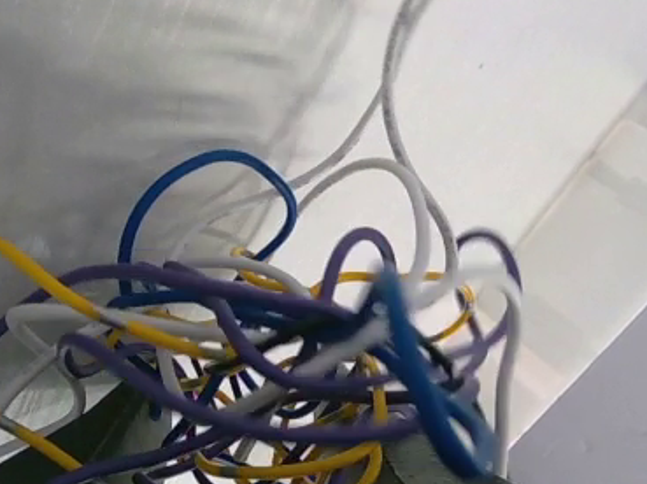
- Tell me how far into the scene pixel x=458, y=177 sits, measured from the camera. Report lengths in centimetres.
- 23.8 centimetres.
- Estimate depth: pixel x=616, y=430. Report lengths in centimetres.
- 87.8 centimetres.
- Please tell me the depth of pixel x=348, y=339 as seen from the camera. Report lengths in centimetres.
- 9.9 centimetres.
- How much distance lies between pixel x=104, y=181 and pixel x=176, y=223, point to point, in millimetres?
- 30 millimetres.
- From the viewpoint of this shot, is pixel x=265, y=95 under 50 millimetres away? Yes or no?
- No.
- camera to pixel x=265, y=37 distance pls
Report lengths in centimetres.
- 10.6 centimetres.
